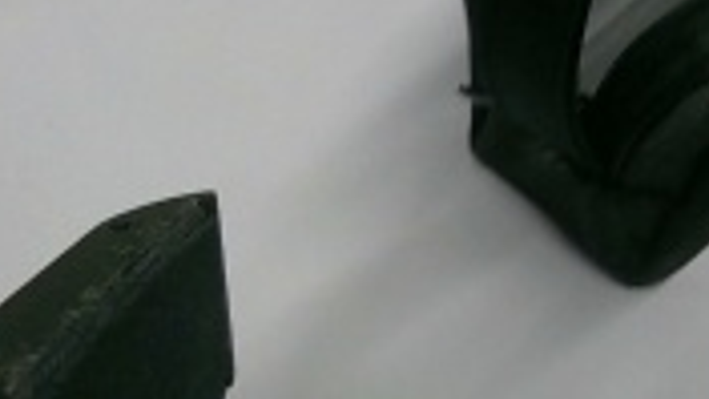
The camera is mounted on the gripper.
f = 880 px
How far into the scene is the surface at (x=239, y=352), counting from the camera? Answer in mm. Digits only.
194
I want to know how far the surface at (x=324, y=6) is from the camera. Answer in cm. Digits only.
24.7
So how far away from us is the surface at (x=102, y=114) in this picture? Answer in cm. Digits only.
23.6
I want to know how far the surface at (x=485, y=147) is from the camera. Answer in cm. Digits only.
20.7
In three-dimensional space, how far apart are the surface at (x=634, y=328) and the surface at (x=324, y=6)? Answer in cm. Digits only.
12.4
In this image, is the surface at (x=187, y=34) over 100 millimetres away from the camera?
Yes
